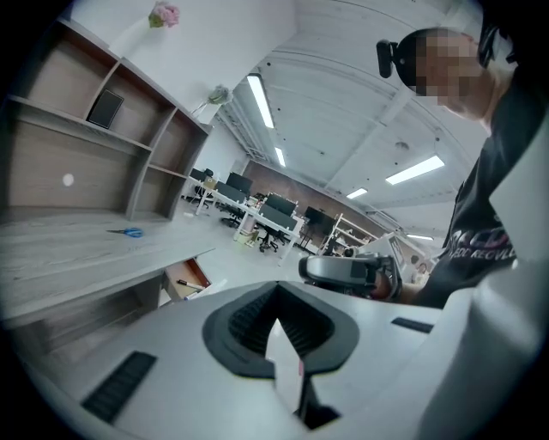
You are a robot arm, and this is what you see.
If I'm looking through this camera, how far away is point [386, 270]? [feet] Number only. 0.5
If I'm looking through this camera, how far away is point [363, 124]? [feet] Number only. 5.1
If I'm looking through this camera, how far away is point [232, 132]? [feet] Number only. 12.6
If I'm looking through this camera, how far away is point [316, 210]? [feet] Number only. 14.8
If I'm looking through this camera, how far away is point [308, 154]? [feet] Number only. 11.2
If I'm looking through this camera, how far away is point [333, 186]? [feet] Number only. 14.6
